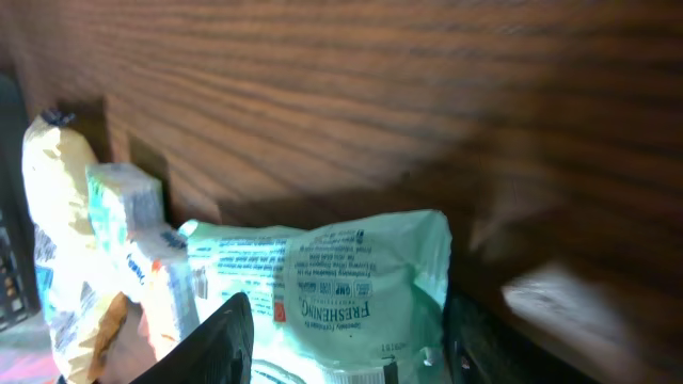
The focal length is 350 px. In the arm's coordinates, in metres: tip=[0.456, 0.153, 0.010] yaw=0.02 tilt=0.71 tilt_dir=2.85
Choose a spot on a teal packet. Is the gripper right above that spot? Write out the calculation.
Teal packet: pixel (343, 282)
Spot straight below the gripper: (337, 317)
Offset right in the image ≈ 0.001 m
Offset up in the image ≈ 0.011 m
Image right, in the arm's axes = (cos(yaw), sin(yaw)) = (cos(0.02), sin(0.02)) = (1.000, 0.020)
Image up, in the arm's axes = (-sin(yaw), cos(yaw)) = (-0.020, 1.000)
Move = offset right × image right + offset up × image up = 0.001 × (1.000, 0.020) + 0.011 × (-0.020, 1.000) = (0.001, 0.011) m
Target = tip + move = (0.456, 0.153) + (0.001, 0.011) = (0.457, 0.164) m
Length of the move = √(0.001² + 0.011²) = 0.011 m
Lined up (within 0.02 m)? 0.011 < 0.02, so yes
